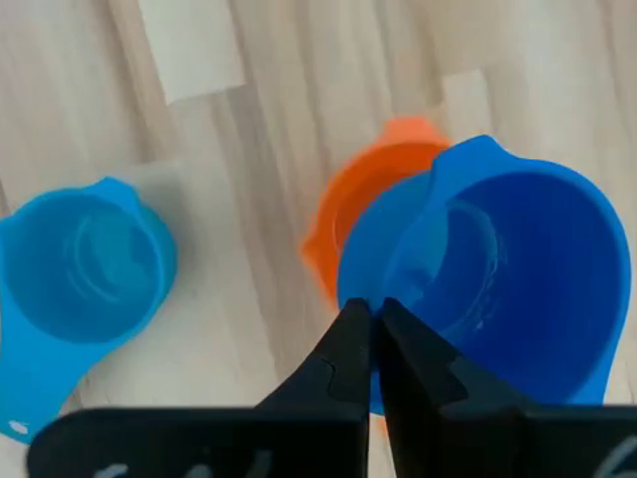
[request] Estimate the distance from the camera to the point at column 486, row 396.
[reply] 5.9 cm
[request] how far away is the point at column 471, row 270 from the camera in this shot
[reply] 15.2 cm
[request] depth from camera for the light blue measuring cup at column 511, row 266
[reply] 14.6 cm
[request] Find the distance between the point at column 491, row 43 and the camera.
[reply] 21.3 cm
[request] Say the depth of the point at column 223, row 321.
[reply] 23.4 cm
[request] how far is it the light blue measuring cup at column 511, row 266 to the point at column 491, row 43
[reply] 12.9 cm
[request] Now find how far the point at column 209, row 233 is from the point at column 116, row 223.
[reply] 4.4 cm
